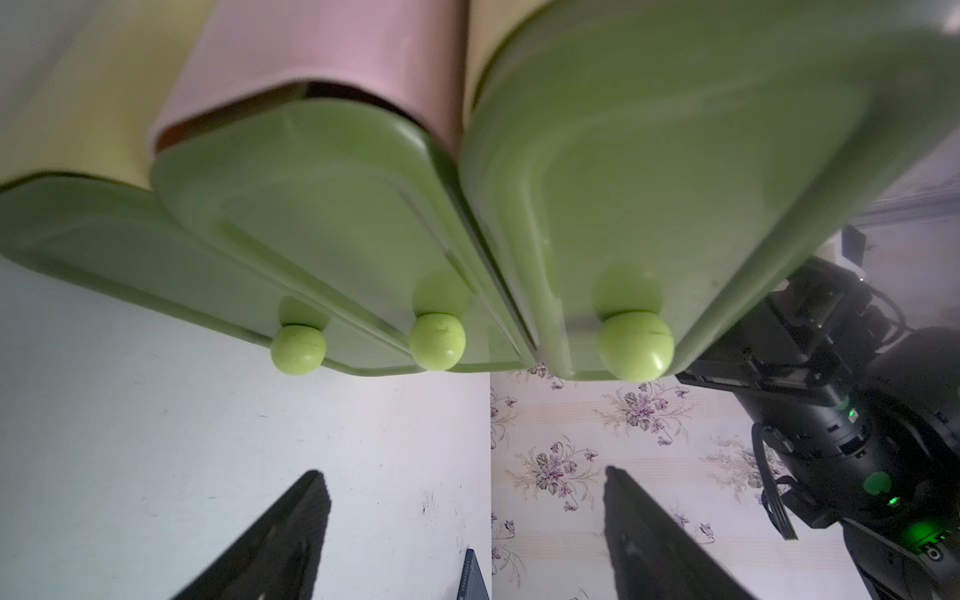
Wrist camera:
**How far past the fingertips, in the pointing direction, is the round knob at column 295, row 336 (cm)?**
4.3 cm forward.

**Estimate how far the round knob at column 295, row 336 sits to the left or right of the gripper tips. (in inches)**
Best guess: 2.6 in left.

